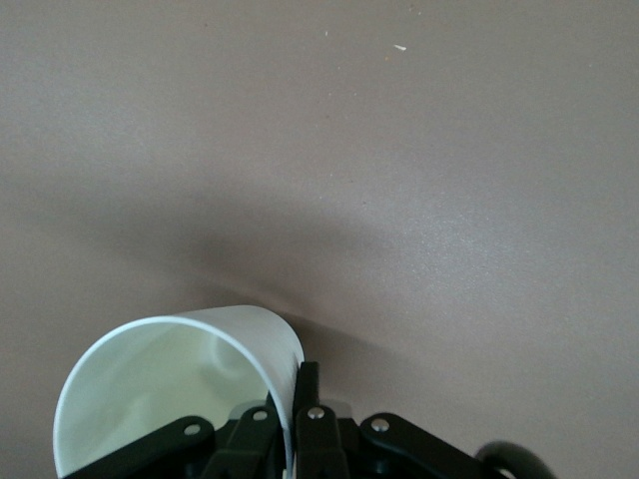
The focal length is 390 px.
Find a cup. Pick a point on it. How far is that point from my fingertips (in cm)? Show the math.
Where the fingertips would meet: pixel (296, 381), depth ≈ 16.4 cm
Cup: pixel (158, 369), depth ≈ 17.9 cm
Forward = object depth − fingertip depth = 17.9 − 16.4 = 1.5 cm
Right of the fingertips ≈ -6.5 cm
Down from the fingertips ≈ 0.0 cm
Distance = √(forward² + right² + down²) = √(1.5² + (-6.5)² + 0.0²) = 6.7 cm
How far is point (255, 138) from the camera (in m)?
0.203
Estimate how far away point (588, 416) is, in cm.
19.3
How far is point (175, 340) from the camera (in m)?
0.194
